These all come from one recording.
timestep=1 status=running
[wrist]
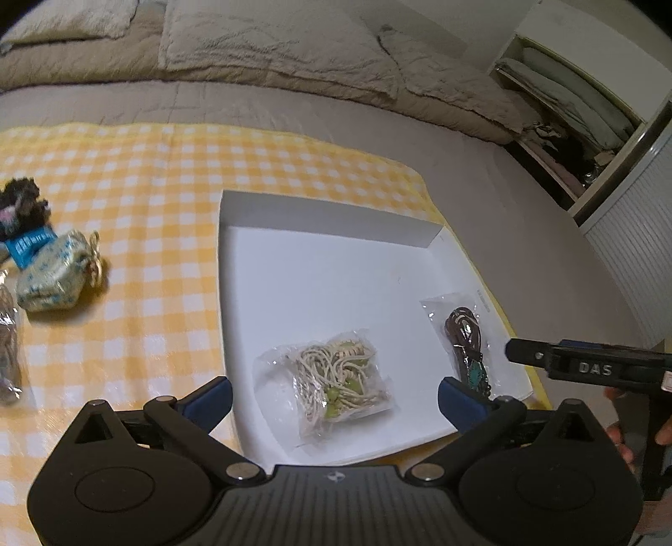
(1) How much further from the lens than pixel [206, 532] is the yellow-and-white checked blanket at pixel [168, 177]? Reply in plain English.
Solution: The yellow-and-white checked blanket at pixel [168, 177] is farther from the camera than pixel [206, 532] by 30.2 cm.
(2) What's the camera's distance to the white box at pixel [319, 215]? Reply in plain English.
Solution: The white box at pixel [319, 215] appears at a camera distance of 35.8 cm.
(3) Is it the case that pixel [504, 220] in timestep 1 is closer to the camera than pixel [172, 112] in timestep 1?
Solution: no
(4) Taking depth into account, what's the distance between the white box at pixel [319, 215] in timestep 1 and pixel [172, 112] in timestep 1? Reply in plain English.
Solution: The actual distance between the white box at pixel [319, 215] in timestep 1 and pixel [172, 112] in timestep 1 is close to 38.3 cm.
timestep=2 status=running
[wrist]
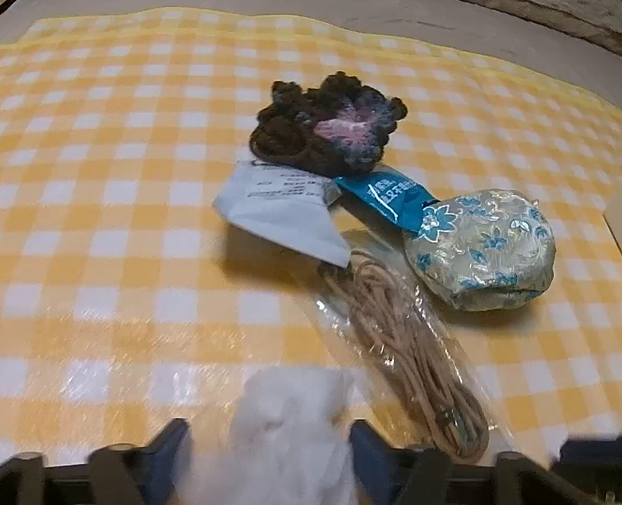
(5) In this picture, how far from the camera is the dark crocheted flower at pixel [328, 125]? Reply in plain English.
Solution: The dark crocheted flower at pixel [328, 125] sits 24.8 cm from the camera.
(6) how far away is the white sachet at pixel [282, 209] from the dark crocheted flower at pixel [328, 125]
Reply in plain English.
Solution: The Euclidean distance from the dark crocheted flower at pixel [328, 125] to the white sachet at pixel [282, 209] measures 7.7 cm.
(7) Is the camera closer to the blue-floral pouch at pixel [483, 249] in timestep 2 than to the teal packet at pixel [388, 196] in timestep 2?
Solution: yes
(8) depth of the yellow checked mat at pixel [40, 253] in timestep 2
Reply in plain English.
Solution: Looking through the camera, the yellow checked mat at pixel [40, 253] in timestep 2 is about 19.3 cm away.
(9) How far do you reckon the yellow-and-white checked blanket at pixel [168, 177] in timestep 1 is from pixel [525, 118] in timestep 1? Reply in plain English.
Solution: Going straight from the yellow-and-white checked blanket at pixel [168, 177] in timestep 1 to pixel [525, 118] in timestep 1 covers 156.5 cm.
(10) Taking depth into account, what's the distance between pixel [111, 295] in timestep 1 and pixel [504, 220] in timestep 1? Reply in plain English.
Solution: Measured point to point, pixel [111, 295] in timestep 1 and pixel [504, 220] in timestep 1 are 78.9 cm apart.
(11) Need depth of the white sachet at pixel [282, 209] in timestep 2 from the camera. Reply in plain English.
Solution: The white sachet at pixel [282, 209] in timestep 2 sits 20.1 cm from the camera.
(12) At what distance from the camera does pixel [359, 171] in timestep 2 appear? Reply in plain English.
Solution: The distance between the lens and pixel [359, 171] in timestep 2 is 25.6 cm.
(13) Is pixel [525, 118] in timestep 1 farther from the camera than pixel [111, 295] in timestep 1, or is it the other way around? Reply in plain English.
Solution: Out of pixel [525, 118] in timestep 1 and pixel [111, 295] in timestep 1, the one further from the camera is pixel [525, 118] in timestep 1.
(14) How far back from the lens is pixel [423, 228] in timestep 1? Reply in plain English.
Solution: The z-distance from the camera to pixel [423, 228] in timestep 1 is 42.4 cm.
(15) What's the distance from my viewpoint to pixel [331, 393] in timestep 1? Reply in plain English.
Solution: The z-distance from the camera to pixel [331, 393] in timestep 1 is 23.2 cm.
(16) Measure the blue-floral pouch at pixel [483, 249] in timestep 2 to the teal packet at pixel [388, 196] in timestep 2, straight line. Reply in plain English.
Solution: The Euclidean distance from the blue-floral pouch at pixel [483, 249] in timestep 2 to the teal packet at pixel [388, 196] in timestep 2 measures 6.5 cm.
